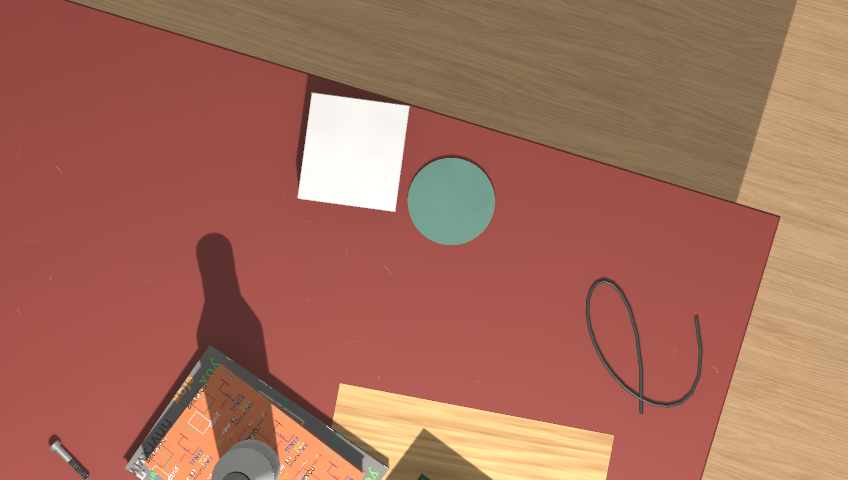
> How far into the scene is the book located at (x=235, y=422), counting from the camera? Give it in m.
2.51
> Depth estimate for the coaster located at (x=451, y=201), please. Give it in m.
2.56
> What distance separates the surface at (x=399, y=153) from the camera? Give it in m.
2.52
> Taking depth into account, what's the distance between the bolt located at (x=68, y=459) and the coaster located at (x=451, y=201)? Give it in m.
0.48
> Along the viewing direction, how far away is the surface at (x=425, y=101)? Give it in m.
3.47
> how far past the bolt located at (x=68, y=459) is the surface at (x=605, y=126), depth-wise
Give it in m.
0.92
